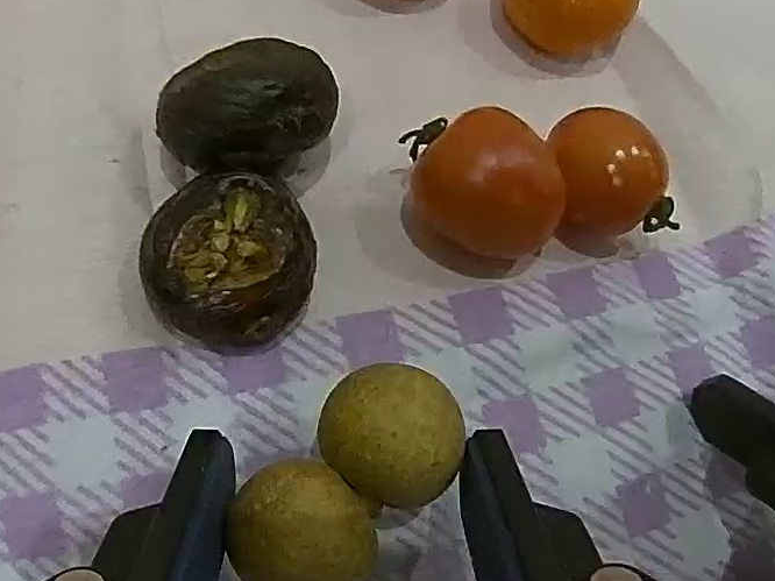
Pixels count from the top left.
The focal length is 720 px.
<question>How wide should I open the fingers to get around the dark wrinkled passion fruit at pixel [226, 255]?</question>
<answer>Close to 3.5 centimetres.</answer>
<question>How far from the camera would you say the dark wrinkled passion fruit at pixel [226, 255] is?</question>
<answer>Its depth is about 13.5 centimetres.</answer>
